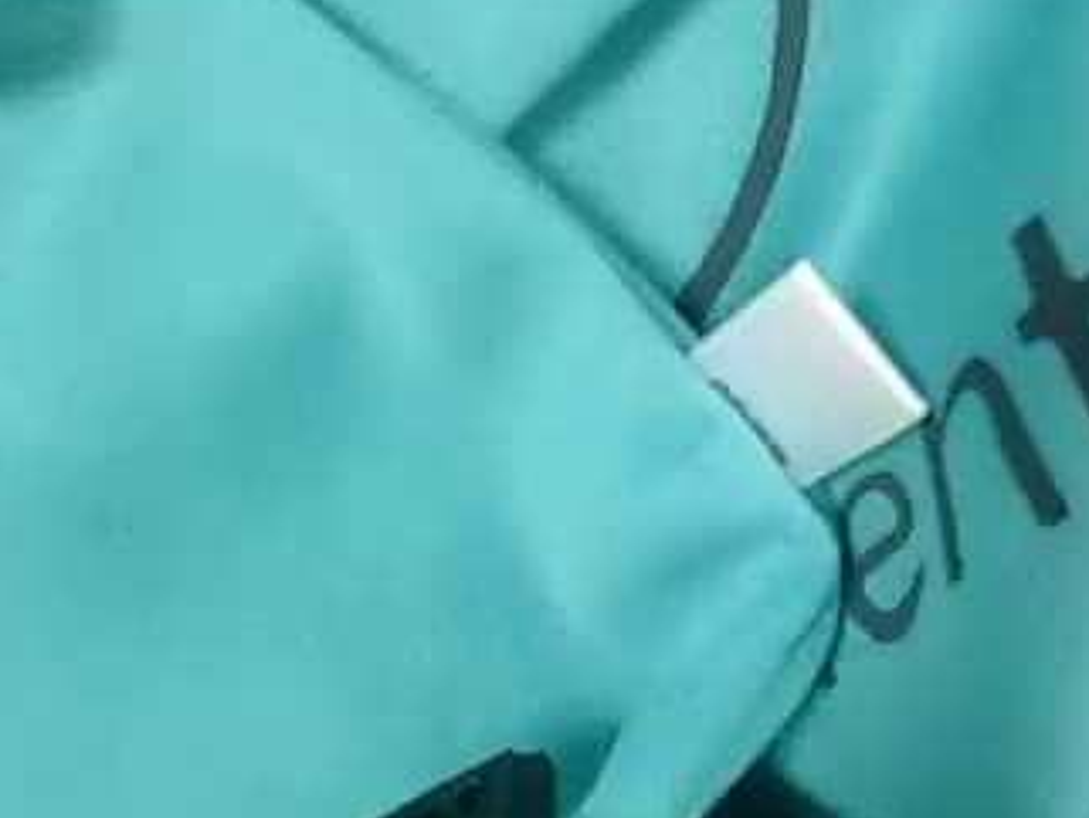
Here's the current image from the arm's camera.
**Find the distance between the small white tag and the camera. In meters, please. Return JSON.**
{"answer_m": 0.121}

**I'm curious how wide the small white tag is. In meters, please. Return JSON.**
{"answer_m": 0.015}

